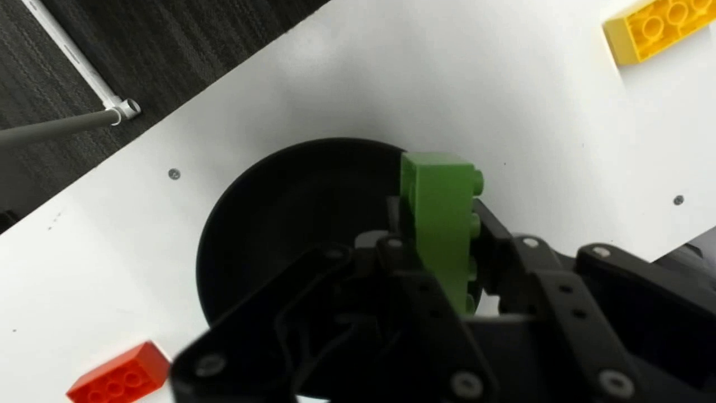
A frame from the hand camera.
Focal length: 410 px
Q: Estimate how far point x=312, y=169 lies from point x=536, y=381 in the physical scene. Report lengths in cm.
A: 20.5
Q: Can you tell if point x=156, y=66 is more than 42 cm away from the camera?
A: yep
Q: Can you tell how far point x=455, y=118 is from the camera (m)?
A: 0.287
